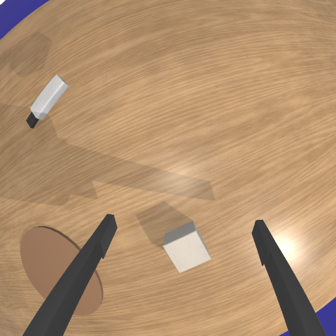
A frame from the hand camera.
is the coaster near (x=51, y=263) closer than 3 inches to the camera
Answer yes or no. No
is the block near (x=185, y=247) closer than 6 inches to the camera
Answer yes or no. Yes
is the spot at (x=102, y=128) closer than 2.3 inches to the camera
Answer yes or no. No
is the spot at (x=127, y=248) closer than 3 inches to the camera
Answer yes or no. No
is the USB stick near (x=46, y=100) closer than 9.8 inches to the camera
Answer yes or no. Yes
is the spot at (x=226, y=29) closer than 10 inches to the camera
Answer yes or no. Yes
